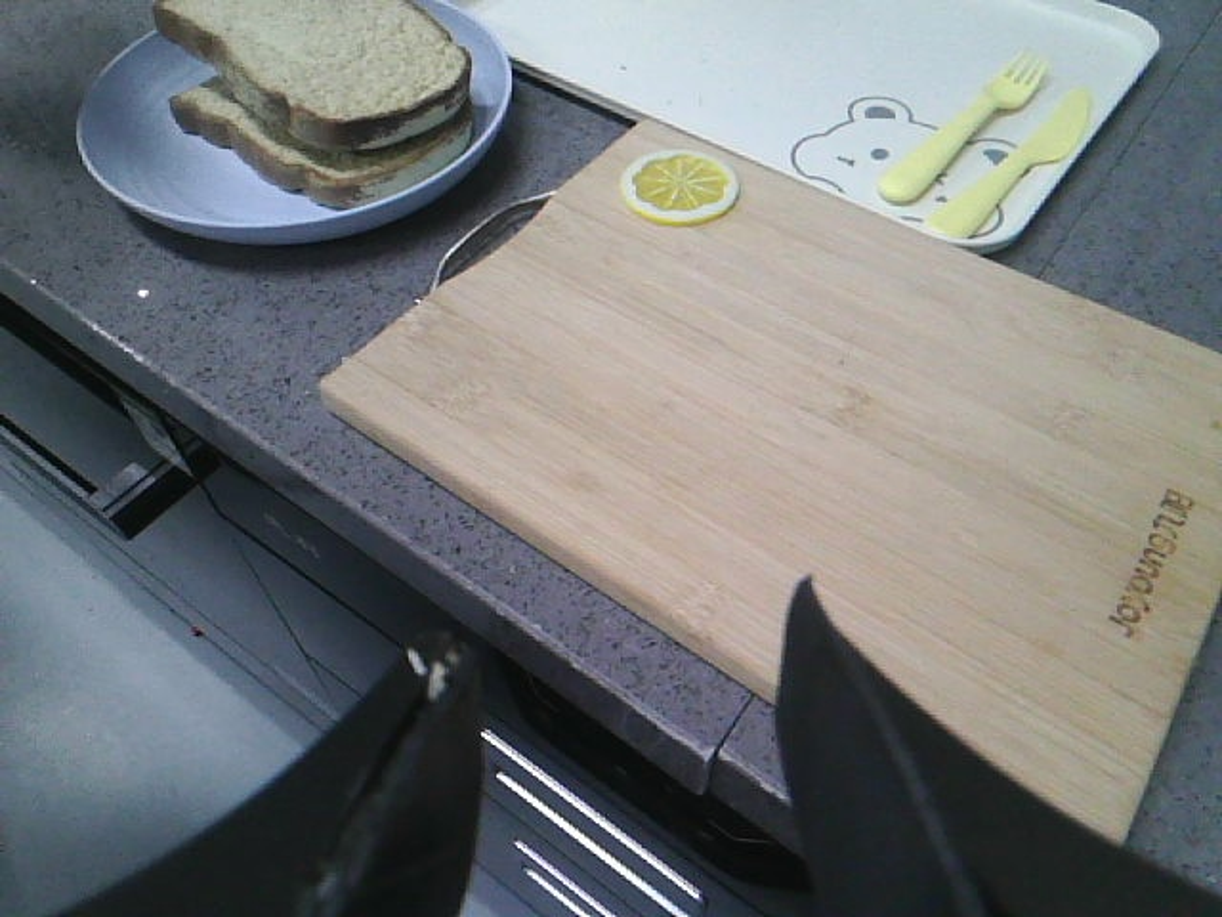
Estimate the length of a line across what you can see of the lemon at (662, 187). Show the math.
Physical size ≈ 5.7 cm
Edge pixels: (621, 187), (737, 187)
Apparent size = 737 − 621 = 116 px
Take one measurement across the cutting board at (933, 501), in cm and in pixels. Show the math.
Physical size ≈ 32.6 cm
Edge pixels: (430, 295), (1209, 615)
Apparent size = √((1209 − 430)² + (615 − 295)²) = 842 px
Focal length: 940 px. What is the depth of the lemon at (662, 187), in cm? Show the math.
Depth = focal length × physical size / apparent size = 940 × 5.7 / 116 = 46.2 cm
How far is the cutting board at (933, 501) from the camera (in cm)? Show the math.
Depth = focal length × physical size / apparent size = 940 × 32.6 / 842 = 36.4 cm
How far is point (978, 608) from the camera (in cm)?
32.5
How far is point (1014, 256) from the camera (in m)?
0.458
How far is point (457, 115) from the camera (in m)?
0.488
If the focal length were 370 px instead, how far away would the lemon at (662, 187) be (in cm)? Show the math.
Depth = focal length × physical size / apparent size = 370 × 5.7 / 116 = 18.2 cm
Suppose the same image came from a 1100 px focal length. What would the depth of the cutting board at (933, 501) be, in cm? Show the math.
Depth = focal length × physical size / apparent size = 1100 × 32.6 / 842 = 42.6 cm
